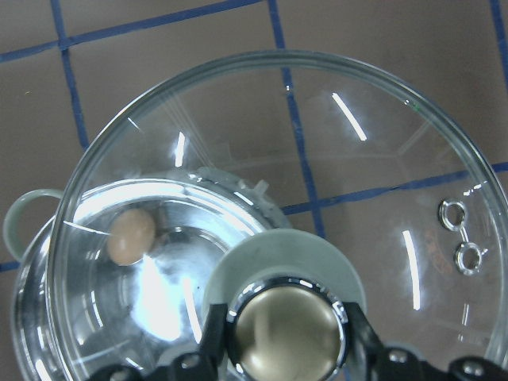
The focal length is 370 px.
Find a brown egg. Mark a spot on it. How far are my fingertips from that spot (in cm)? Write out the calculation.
Where the fingertips would meet: at (283, 326), depth ≈ 16.0 cm
Brown egg: at (131, 237), depth ≈ 26.6 cm
Ahead = object depth − fingertip depth = 26.6 − 16.0 = 10.6 cm
Right of the fingertips ≈ -10.3 cm
Down from the fingertips ≈ -2.4 cm
Straight-line distance = √(ahead² + right² + down²) = √(10.6² + (-10.3)² + (-2.4)²) = 15.0 cm
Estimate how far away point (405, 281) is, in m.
0.415
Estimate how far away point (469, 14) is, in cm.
40.0
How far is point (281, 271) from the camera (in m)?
0.147
